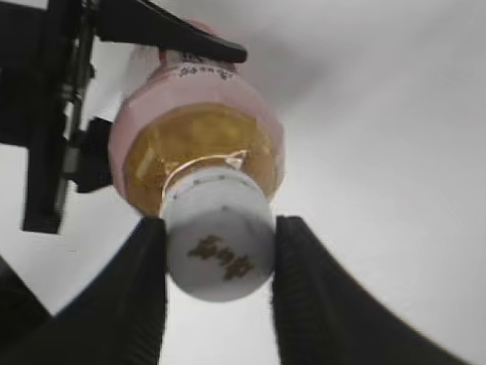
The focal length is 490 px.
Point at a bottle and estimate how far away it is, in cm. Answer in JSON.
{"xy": [197, 138], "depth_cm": 14.9}
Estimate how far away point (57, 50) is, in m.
0.187
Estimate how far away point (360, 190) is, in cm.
30.9
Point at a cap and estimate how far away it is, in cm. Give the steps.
Location: (217, 215)
Edges: (209, 167), (229, 299)
Size in pixels = √((229 - 209)² + (299 - 167)²) = 134 px
Physical size ≈ 3.4 cm
Distance from the camera = focal length · physical size / size in pixels = 490 · 3.4 / 134 = 12.4 cm
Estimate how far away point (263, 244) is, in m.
0.119
